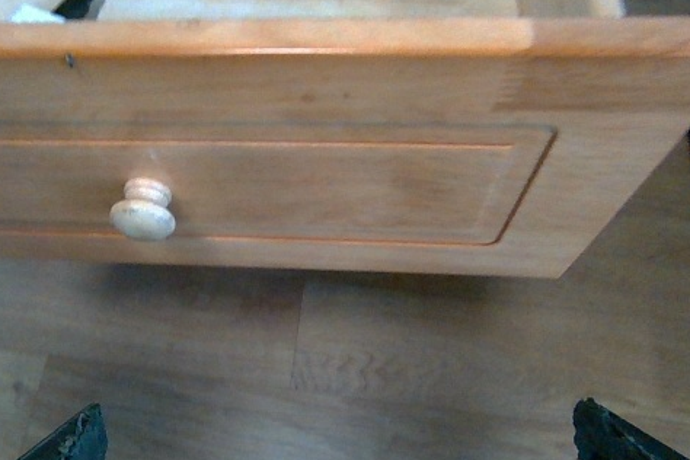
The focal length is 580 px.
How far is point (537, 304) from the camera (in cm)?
54.7
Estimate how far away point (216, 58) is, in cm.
16.5
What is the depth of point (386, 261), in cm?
26.8
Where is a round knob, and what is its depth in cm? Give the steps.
Position in the image: (141, 216)
Edge pixels: (143, 178), (143, 239)
Size in the image = 239 - 178 = 61 px
Actual size: about 2.3 cm
Distance = focal length * actual size / size in the image = 580 * 2.3 / 61 = 21.9 cm
